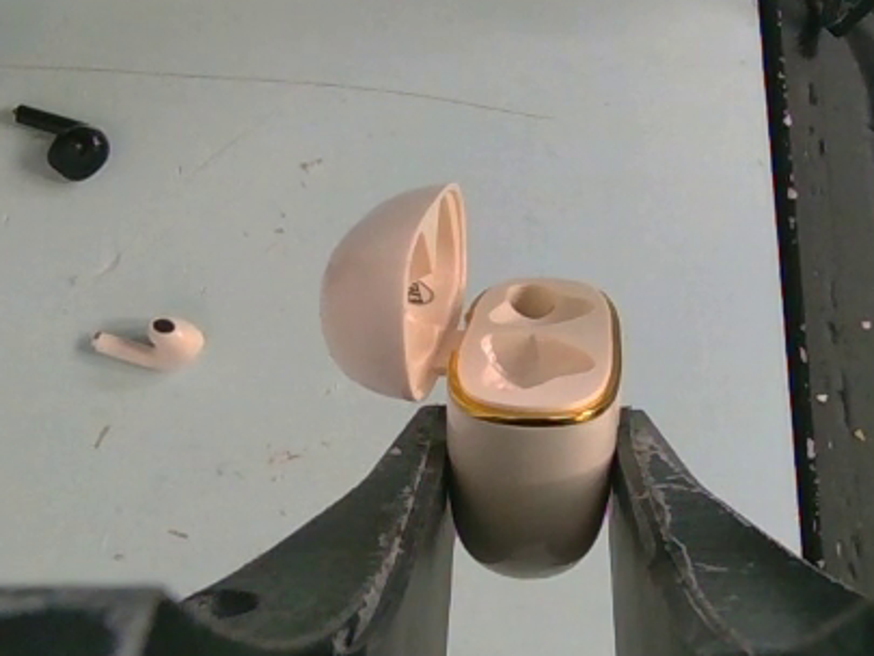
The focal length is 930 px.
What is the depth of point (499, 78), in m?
0.349
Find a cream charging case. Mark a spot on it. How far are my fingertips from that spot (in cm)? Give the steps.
Where the fingertips would meet: pixel (540, 433), depth ≈ 14.9 cm
Cream charging case: pixel (527, 354), depth ≈ 11.8 cm
Ahead = object depth − fingertip depth = 11.8 − 14.9 = -3.1 cm
Right of the fingertips ≈ -0.1 cm
Down from the fingertips ≈ -1.4 cm
Straight-line distance = √(ahead² + right² + down²) = √((-3.1)² + (-0.1)² + (-1.4)²) = 3.4 cm
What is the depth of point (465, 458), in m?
0.118
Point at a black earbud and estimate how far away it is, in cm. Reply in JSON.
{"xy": [83, 149], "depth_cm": 28.8}
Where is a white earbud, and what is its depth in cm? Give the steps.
Location: (171, 350)
Opposite edges: (91, 344), (203, 344)
Size in the image = 203 − 91 = 112 px
True size ≈ 3.3 cm
Distance = focal length × true size / size in the image = 930 × 3.3 / 112 = 27.4 cm
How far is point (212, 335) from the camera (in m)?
0.296
